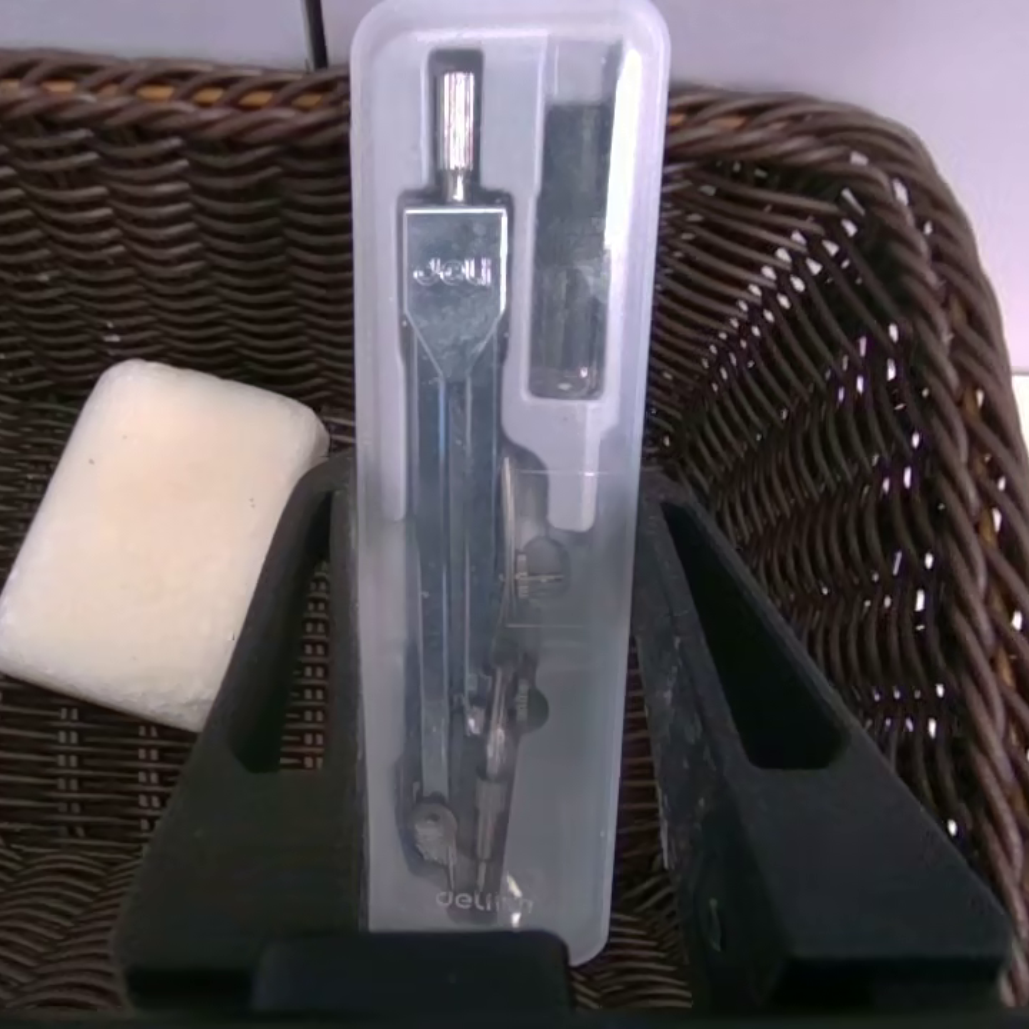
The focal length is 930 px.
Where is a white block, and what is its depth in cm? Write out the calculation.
Location: (192, 452)
Opposite edges: (84, 699), (225, 382)
Size in the image = √((225 − 84)² + (699 − 382)²) = 347 px
True size ≈ 8.5 cm
Distance from the camera = focal length × true size / size in the image = 930 × 8.5 / 347 = 22.8 cm
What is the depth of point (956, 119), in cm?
19.3
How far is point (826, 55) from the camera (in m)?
0.180
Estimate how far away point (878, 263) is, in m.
0.182
